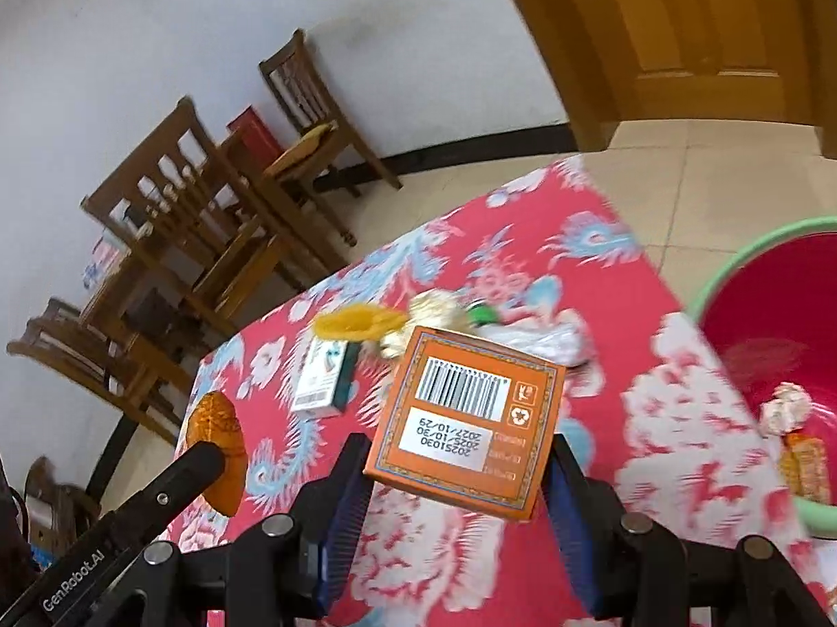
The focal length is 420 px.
<question>More than 0.02 m wide: is that true of the small orange box?</question>
<answer>Yes</answer>
<question>What is the true 3D distance from the crumpled paper ball @ [785, 406] to the small orange box @ [471, 421]? Report lengths in metres. Tell me briefly.</question>
<answer>0.437 m or so.</answer>
<question>Looking at this photo, what's the depth of the crumpled cream wrapper? Report lengths in metres. Tell me briefly.</question>
<answer>0.266 m.</answer>
